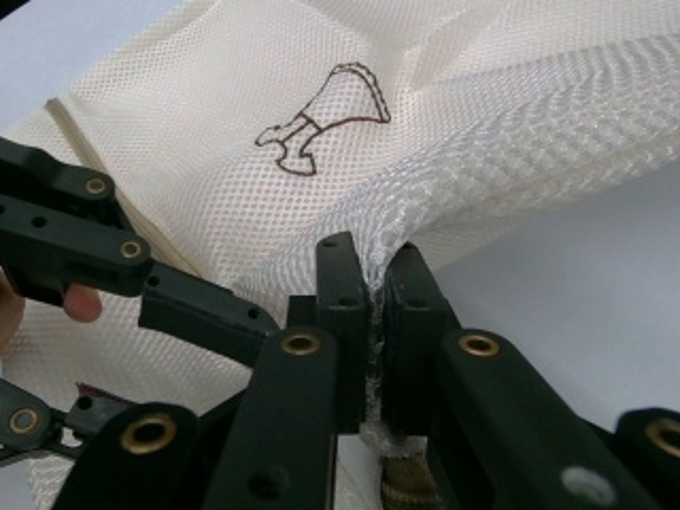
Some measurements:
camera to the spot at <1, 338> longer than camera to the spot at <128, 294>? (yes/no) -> Yes.
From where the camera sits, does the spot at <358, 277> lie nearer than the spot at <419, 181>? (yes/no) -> Yes.
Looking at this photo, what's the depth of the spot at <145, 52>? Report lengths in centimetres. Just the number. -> 32.6
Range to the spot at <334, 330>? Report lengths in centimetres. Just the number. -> 8.0
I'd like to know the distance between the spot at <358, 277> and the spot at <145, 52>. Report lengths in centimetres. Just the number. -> 31.6
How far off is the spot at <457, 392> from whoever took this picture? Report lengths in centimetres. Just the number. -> 6.5
